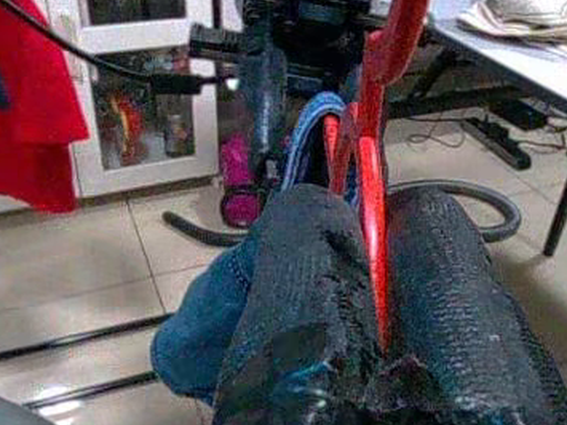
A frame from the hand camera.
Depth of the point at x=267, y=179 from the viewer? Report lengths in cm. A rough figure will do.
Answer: That's 20 centimetres.
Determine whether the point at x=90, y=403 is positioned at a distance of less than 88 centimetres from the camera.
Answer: No
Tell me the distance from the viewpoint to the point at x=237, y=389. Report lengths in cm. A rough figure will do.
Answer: Maybe 6 centimetres.
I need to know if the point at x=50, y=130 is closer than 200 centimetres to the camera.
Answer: Yes
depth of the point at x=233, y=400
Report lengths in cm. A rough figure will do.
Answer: I'd estimate 6 centimetres.
